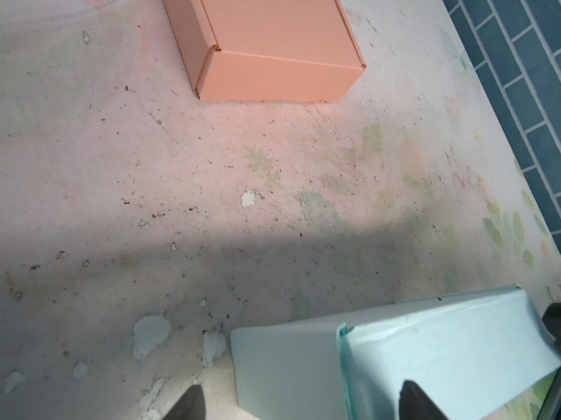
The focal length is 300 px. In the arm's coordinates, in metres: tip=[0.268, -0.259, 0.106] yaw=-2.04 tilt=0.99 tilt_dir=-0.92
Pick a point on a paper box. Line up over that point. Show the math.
Paper box: at (322, 371)
Spot straight below the gripper: (200, 379)
Error right in the image ≈ 0.015 m
Error up in the image ≈ 0.005 m
Image right, in the arm's axes = (cos(yaw), sin(yaw)) = (cos(-2.04), sin(-2.04)) = (-0.452, -0.892)
Image up, in the arm's axes = (-sin(yaw), cos(yaw)) = (0.892, -0.452)
Move = error right × image right + error up × image up = 0.015 × (-0.452, -0.892) + 0.005 × (0.892, -0.452) = (-0.002, -0.016) m
Goal = tip + move = (0.268, -0.259) + (-0.002, -0.016) = (0.266, -0.275) m
Length of the move = √((-0.002)² + (-0.016)²) = 0.016 m
Lined up before the move (within 0.02 m)? 0.016 < 0.02, so yes
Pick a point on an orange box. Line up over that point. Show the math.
Orange box: at (256, 14)
Spot straight below the gripper: (200, 379)
Error right in the image ≈ 0.000 m
Error up in the image ≈ 0.224 m
Image right, in the arm's axes = (cos(yaw), sin(yaw)) = (cos(-2.04), sin(-2.04)) = (-0.452, -0.892)
Image up, in the arm's axes = (-sin(yaw), cos(yaw)) = (0.892, -0.452)
Move = error right × image right + error up × image up = 0.000 × (-0.452, -0.892) + 0.224 × (0.892, -0.452) = (0.200, -0.101) m
Goal = tip + move = (0.268, -0.259) + (0.200, -0.101) = (0.468, -0.360) m
Length of the move = √(0.200² + (-0.101)²) = 0.224 m
Lined up before the move (within 0.02 m)? 0.224 ≥ 0.02, so no
